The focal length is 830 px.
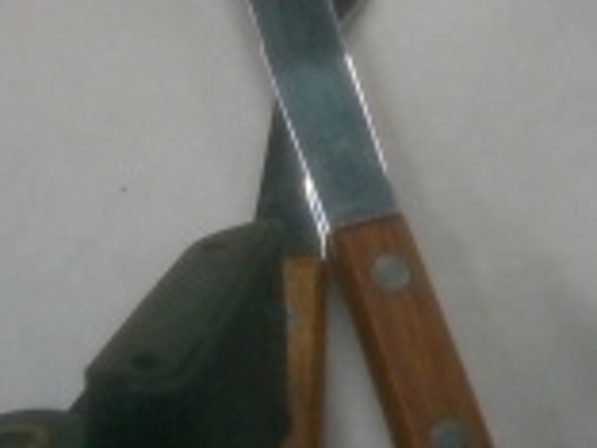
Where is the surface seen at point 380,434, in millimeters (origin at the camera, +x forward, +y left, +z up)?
(139, -14, -35)

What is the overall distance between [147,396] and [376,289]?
69 mm

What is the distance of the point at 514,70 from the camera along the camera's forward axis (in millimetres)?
149

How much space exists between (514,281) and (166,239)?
0.206ft

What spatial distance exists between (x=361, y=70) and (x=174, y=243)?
0.047m

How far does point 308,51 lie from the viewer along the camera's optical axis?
152 millimetres

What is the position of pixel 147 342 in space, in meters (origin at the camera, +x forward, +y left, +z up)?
(0.076, 0.013, -0.010)

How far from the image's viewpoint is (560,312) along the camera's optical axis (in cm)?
13.7

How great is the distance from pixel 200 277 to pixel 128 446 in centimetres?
2.2

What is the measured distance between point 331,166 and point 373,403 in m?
0.041

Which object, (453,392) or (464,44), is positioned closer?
(453,392)

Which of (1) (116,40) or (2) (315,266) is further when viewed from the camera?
(1) (116,40)

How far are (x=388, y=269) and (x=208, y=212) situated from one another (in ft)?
0.128

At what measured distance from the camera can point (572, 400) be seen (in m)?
0.134

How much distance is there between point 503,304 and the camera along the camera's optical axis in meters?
0.140

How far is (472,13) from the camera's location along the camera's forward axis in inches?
6.04

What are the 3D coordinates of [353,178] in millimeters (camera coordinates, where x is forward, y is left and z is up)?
(141, -10, 8)

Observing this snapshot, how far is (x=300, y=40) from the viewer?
0.153 metres

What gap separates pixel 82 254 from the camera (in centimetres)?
15.9

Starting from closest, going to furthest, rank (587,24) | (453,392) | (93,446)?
(93,446) < (453,392) < (587,24)

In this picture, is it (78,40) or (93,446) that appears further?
(78,40)

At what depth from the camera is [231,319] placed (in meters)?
0.080

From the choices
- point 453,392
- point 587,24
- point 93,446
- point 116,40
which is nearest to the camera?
point 93,446
